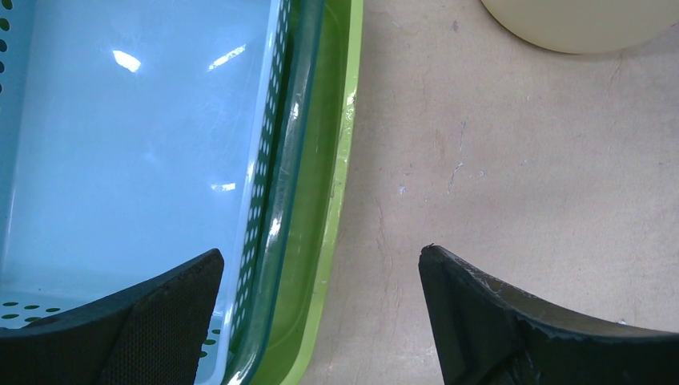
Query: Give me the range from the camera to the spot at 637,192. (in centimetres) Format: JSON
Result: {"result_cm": 29.1}
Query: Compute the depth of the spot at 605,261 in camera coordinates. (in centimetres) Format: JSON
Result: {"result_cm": 28.6}
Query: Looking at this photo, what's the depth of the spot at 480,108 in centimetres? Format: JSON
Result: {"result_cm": 30.1}
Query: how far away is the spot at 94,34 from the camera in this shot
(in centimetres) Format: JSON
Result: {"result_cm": 26.4}
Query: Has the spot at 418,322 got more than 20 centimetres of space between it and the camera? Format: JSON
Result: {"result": true}
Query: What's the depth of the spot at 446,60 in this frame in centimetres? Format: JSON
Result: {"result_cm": 30.6}
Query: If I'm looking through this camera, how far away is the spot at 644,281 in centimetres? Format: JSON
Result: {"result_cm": 28.3}
